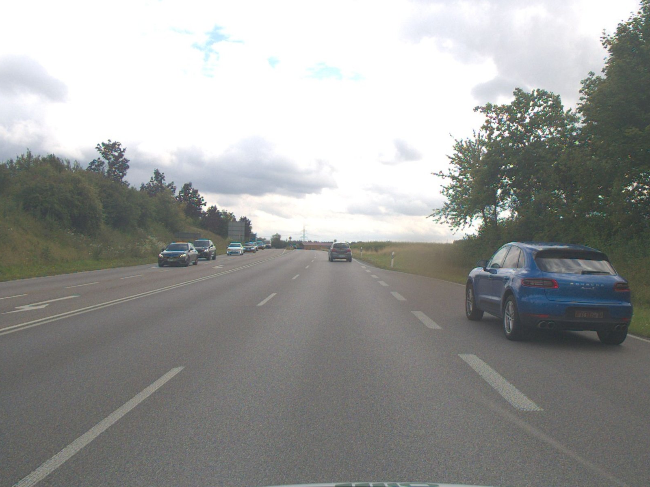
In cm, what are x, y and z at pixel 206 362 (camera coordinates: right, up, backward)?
(-148, -142, -834)

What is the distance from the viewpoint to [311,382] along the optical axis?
24.0 feet

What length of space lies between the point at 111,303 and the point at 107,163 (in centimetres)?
4808

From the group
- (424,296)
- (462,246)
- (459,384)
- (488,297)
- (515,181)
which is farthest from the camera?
(462,246)

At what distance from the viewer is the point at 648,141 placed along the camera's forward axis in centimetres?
2219

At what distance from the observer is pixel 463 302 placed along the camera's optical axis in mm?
17395

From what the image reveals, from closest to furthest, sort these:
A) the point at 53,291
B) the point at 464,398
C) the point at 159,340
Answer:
the point at 464,398, the point at 159,340, the point at 53,291

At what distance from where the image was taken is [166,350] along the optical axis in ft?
30.9

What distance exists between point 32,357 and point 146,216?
2353 inches

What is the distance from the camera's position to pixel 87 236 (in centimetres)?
4880

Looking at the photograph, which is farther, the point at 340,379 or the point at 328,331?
the point at 328,331

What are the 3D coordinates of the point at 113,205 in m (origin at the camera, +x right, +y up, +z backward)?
(-18.42, 3.14, -57.91)

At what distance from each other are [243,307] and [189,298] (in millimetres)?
3223

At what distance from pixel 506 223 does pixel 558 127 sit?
637 cm

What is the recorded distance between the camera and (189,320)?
12976 mm

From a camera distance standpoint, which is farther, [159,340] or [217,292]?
[217,292]

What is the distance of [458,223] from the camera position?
143ft

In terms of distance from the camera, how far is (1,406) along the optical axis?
628 cm

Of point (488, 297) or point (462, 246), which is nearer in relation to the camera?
point (488, 297)

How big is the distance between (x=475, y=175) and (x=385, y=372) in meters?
32.3

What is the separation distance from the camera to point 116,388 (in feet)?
22.6

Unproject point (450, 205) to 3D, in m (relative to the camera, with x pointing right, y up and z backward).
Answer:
(7.96, 2.27, -41.41)

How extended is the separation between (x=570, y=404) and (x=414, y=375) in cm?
192
